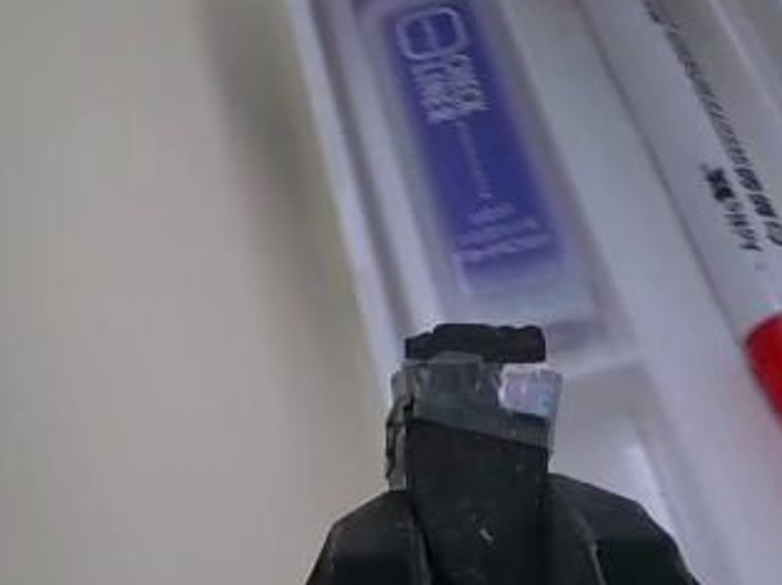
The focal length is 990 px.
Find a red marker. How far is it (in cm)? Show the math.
Pixel: (740, 240)
Edge pixels: (691, 237), (770, 200)
Size in pixels = √((770 - 691)² + (237 - 200)²) = 87 px
Physical size ≈ 1.4 cm
Depth = focal length × physical size / size in pixels = 990 × 1.4 / 87 = 15.9 cm
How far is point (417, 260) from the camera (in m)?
0.177
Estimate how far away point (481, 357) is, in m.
0.103
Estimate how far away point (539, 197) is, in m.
0.170
